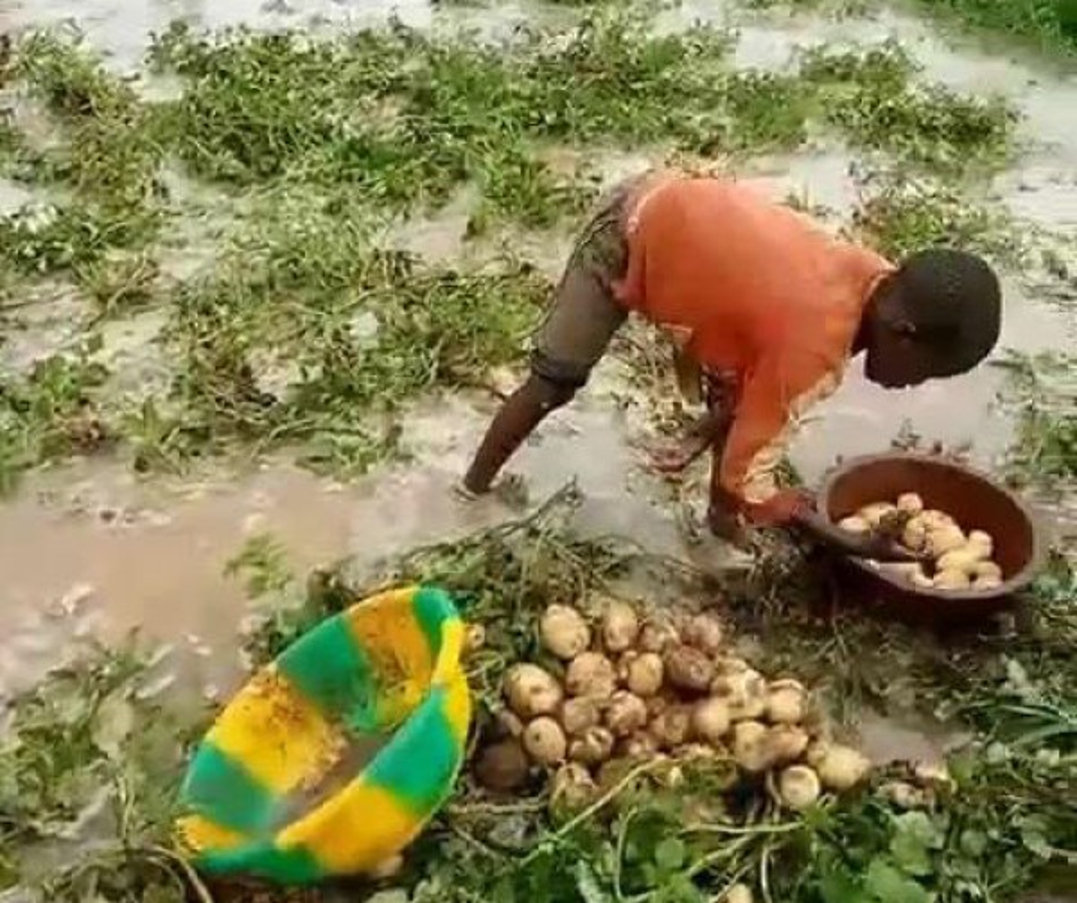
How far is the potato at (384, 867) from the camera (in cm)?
324.6
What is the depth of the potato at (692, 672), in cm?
354.5
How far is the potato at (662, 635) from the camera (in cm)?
360.0
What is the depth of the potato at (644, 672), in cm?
353.5
